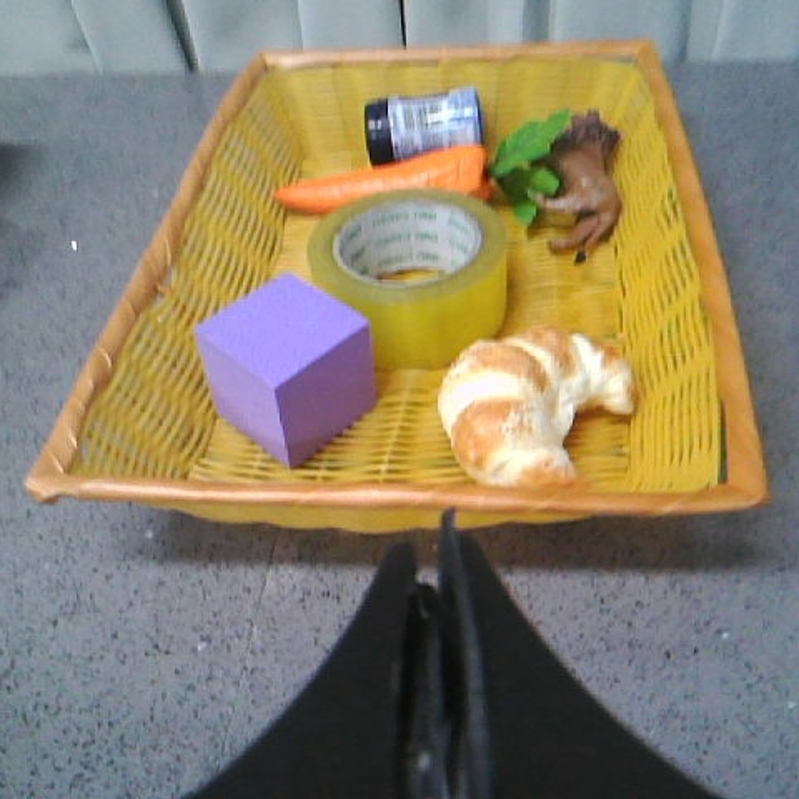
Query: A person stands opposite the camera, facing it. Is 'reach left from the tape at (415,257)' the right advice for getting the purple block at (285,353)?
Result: no
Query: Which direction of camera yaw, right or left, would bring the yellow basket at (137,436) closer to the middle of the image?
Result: left
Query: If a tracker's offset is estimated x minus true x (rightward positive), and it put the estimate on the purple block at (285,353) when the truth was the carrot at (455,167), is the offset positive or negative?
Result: negative
